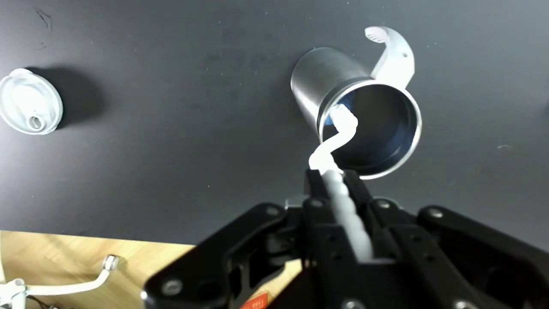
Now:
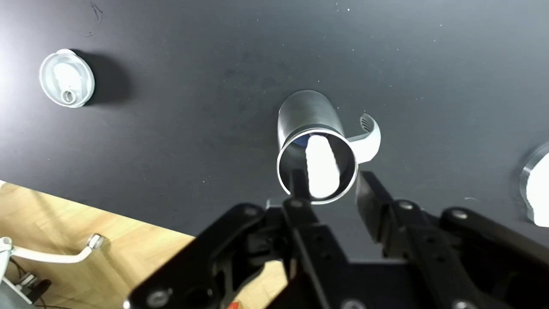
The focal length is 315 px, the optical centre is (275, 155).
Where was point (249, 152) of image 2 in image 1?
[252, 144]
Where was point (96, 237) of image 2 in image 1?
[110, 259]
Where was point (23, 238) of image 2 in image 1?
[37, 274]
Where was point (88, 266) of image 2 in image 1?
[109, 288]
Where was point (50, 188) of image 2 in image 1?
[43, 226]
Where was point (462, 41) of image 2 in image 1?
out of view
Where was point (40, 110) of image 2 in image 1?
[9, 145]
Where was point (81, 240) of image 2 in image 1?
[96, 263]
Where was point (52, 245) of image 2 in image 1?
[69, 274]
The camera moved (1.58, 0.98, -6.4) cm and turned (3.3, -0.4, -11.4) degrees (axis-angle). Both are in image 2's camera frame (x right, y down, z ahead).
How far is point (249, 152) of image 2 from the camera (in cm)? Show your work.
Same point in image 1: (252, 144)
Lens distortion: small
With the camera's turn undone = (252, 144) rotated by (-3.3, 0.4, 11.4) degrees = (255, 158)
Disparity in x = 255 - 249 = 6 px, too small to triangulate
Estimated depth ≈ 57.8 cm
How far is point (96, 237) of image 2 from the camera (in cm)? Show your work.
Same point in image 1: (110, 259)
Lens distortion: small
With the camera's turn undone = (110, 259) rotated by (-3.3, 0.4, 11.4) degrees = (91, 244)
Disparity in y = 244 - 237 = 7 px, too small to triangulate
Estimated depth ≈ 150.3 cm
